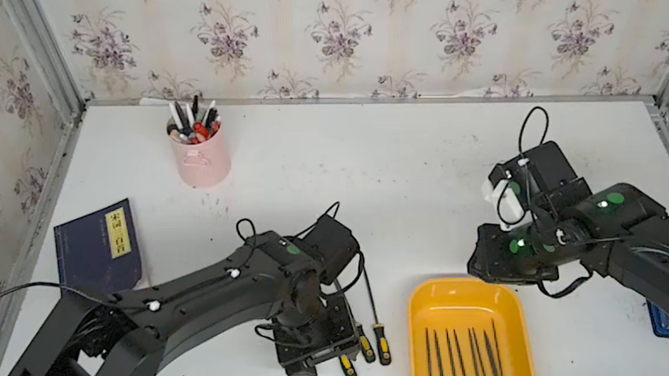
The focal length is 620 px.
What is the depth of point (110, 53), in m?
1.18
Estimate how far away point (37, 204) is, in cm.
113.3
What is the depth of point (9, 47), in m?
1.07
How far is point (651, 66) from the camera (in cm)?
122.4
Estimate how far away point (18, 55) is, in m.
1.09
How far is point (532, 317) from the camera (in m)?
0.94
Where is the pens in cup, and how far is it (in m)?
(190, 124), 1.061 m
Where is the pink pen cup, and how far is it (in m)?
(206, 163), 1.038 m
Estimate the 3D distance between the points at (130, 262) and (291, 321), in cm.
37.6
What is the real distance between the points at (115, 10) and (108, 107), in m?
0.22
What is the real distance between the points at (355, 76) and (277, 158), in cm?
23.5
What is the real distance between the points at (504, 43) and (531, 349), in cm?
58.3
